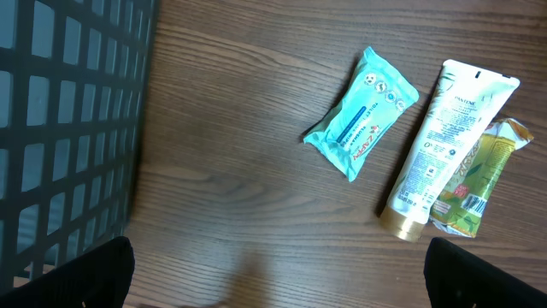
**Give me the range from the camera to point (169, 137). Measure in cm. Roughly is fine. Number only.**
34

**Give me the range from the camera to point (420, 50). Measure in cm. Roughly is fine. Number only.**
33

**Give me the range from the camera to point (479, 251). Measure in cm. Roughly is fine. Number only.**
37

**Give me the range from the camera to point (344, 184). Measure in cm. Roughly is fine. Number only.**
35

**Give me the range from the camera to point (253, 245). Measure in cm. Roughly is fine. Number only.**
36

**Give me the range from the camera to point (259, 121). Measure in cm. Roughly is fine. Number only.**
34

